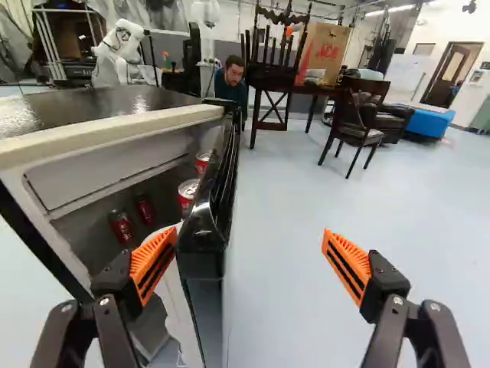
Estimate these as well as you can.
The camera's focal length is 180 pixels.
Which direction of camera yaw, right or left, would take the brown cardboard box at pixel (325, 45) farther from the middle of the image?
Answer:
Left.
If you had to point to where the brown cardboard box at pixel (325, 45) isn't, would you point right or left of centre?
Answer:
Left.
